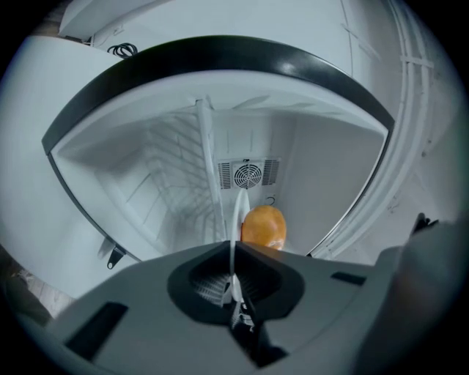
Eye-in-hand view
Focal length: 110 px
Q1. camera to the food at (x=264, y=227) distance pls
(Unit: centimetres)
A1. about 14.0cm

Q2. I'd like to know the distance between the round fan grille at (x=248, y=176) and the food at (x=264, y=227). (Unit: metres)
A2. about 0.195m

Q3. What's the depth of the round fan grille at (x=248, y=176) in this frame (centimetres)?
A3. about 31.5cm

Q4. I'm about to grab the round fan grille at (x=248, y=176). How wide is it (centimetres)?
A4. about 8.0cm

